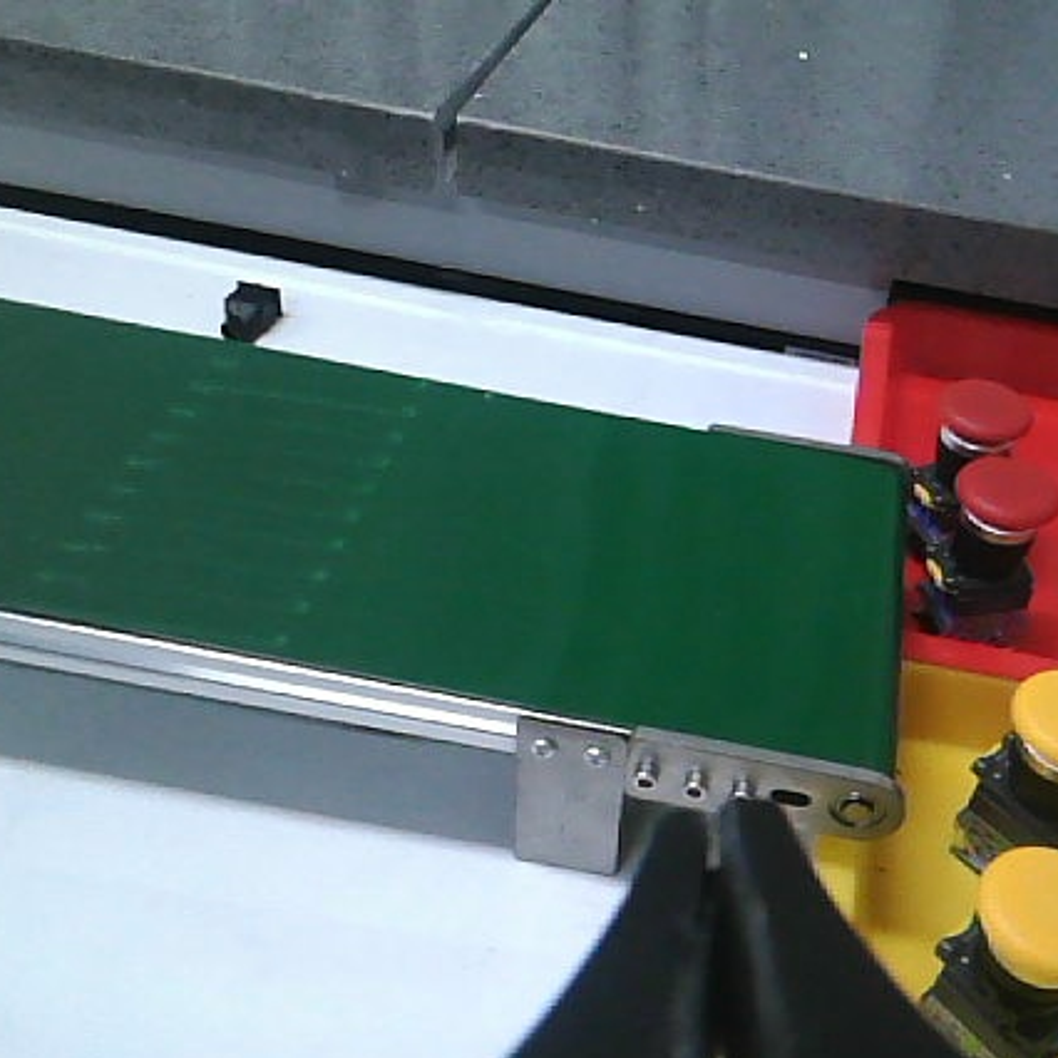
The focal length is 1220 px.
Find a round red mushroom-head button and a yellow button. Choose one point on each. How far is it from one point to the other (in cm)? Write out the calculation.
Round red mushroom-head button: pixel (1004, 495), depth ≈ 43.7 cm
Yellow button: pixel (1049, 912), depth ≈ 31.0 cm
Offset in the image plane ≈ 11.4 cm
Depth offset = 43.7 - 31.0 = 12.7 cm
Straight-line distance = √(offset in the image plane² + depth offset²) = √(11.4² + 12.7²) = 17.1 cm
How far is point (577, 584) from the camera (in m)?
0.390
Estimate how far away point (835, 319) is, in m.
0.625
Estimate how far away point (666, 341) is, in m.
0.633
